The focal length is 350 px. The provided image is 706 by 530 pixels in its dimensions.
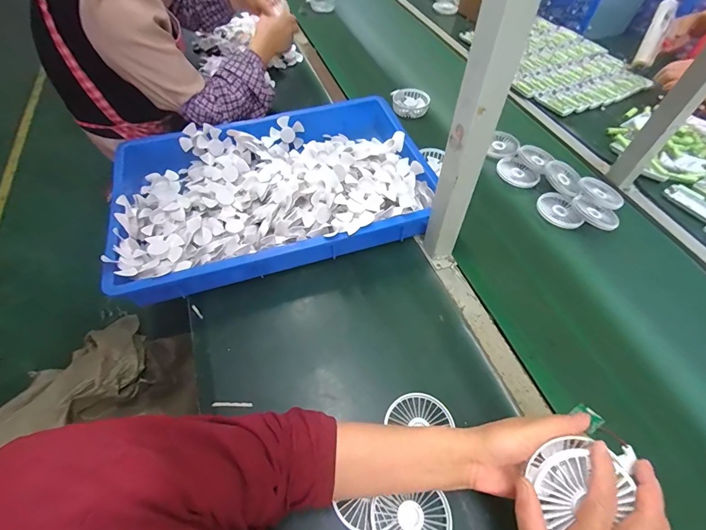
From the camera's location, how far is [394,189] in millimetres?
603

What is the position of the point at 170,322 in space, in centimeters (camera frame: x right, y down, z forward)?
(-69.6, 21.9, 135.1)

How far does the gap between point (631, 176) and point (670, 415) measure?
442mm

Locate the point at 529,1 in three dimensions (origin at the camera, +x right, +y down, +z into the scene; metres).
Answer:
(0.162, -0.242, 0.326)

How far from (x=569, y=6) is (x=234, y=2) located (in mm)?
1788

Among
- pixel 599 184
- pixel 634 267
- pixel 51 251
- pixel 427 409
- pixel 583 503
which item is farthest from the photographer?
pixel 51 251

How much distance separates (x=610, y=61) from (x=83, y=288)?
1.977 m

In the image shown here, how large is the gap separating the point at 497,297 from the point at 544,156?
0.329 metres

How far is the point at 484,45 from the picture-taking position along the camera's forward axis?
35.7cm

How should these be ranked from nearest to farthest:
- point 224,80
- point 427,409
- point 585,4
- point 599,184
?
point 427,409 < point 599,184 < point 224,80 < point 585,4

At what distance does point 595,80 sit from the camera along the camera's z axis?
0.958 metres

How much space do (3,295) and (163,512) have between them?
179.1 cm

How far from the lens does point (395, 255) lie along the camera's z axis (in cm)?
60.5

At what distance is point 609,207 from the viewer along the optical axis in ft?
2.236

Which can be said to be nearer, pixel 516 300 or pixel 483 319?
pixel 483 319

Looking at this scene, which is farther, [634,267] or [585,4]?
[585,4]

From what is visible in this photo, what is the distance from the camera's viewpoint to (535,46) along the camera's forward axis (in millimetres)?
1071

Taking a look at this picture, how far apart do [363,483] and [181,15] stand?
1205 millimetres

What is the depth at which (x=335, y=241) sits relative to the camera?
0.565 meters

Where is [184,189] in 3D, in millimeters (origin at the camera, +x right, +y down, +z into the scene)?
(-335, -150, 706)

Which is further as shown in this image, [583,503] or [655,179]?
[655,179]

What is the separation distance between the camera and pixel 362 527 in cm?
39.6

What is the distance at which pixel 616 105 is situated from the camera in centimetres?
90.3
